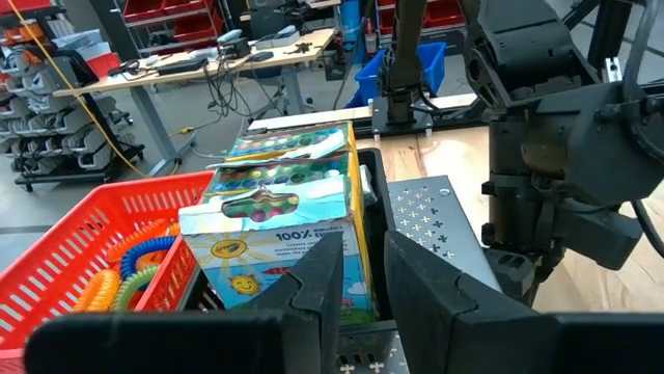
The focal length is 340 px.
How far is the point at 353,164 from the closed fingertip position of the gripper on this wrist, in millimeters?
63

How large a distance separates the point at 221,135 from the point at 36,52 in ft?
4.355

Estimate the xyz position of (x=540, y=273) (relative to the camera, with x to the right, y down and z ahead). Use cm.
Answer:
(17.5, 7.2, 28.5)

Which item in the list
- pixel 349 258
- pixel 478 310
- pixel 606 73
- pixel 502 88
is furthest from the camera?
pixel 606 73

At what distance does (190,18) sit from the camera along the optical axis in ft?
13.034

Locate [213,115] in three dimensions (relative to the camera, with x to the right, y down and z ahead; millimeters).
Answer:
(-1225, -746, 3377)

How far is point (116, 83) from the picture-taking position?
1.995 meters

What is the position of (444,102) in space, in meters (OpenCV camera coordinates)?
(0.262, -0.209, 0.802)

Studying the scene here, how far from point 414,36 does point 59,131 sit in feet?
8.916

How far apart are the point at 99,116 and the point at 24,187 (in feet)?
3.768

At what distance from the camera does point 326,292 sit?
2.63 inches

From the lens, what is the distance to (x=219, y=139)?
9.721ft

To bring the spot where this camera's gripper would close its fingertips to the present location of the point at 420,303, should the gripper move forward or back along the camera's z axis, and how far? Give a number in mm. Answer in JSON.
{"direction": "back", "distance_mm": 36}

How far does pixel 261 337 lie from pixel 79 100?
282.9cm

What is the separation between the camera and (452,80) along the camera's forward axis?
10.035 feet

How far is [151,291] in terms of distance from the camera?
0.557 feet

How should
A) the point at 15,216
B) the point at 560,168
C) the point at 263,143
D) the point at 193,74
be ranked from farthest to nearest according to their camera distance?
the point at 15,216 > the point at 193,74 > the point at 560,168 > the point at 263,143

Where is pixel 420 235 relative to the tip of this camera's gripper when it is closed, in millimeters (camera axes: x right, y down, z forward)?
(53, 14, 137)

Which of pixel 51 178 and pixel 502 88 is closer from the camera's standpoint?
pixel 502 88

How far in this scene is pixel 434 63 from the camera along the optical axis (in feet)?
6.075

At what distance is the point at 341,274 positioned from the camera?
93 mm

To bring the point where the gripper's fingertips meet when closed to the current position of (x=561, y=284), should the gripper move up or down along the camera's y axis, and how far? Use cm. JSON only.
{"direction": "down", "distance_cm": 8.5}

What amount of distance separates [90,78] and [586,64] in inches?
103.65

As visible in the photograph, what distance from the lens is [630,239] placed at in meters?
0.216

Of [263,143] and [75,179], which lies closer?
[263,143]

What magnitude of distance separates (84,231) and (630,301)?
50.4 centimetres

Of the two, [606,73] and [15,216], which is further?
[15,216]
